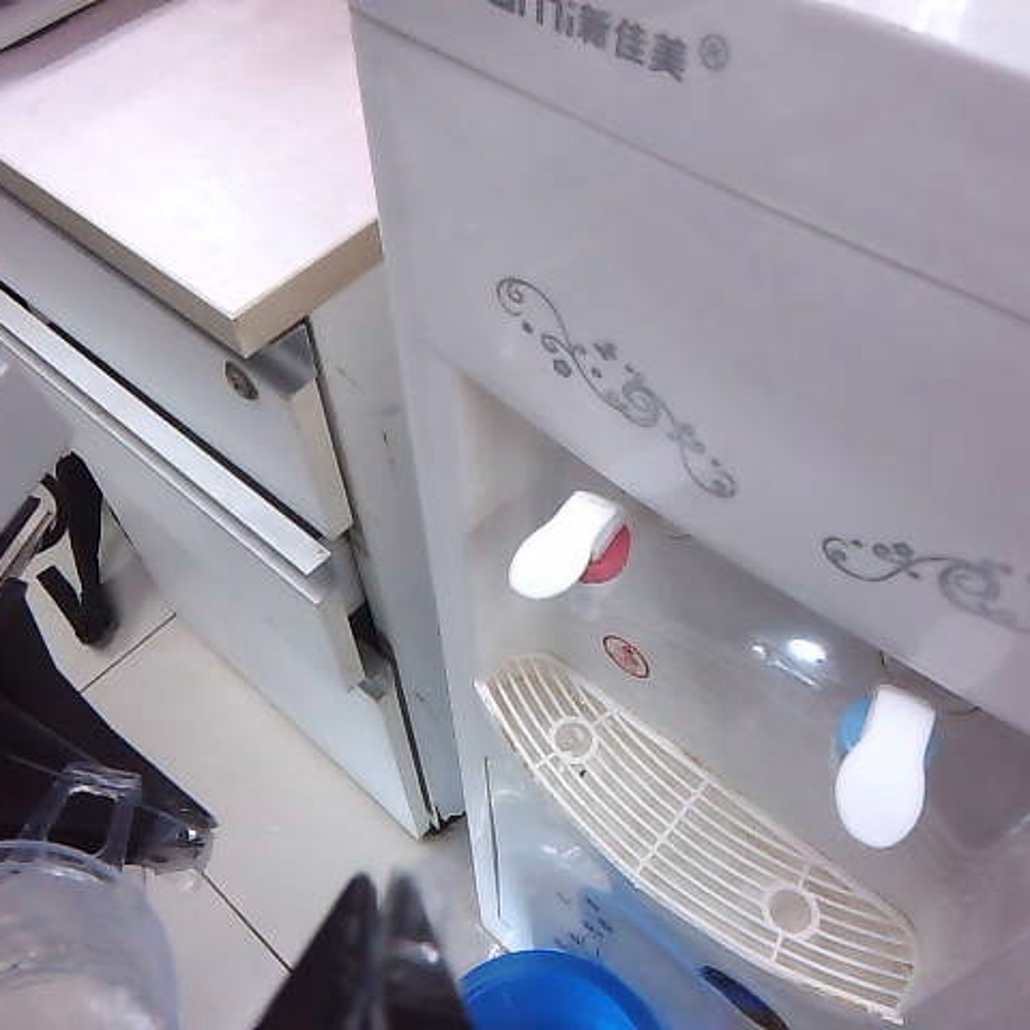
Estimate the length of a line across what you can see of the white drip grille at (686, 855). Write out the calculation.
Real span ~ 6.2 cm
Endpoints: (655, 898), (735, 792)
Span in pixels = sqrt((735 - 655)**2 + (898 - 792)**2) = 133 px
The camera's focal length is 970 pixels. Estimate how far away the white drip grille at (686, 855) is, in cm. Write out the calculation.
Depth = focal length * real span / span in pixels = 970 * 6.2 / 133 = 45.2 cm
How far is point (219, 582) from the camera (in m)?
0.834
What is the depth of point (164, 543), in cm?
90.1
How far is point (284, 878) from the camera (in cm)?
105.3
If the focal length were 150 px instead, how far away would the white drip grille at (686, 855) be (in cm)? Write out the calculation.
Depth = focal length * real span / span in pixels = 150 * 6.2 / 133 = 7.0 cm
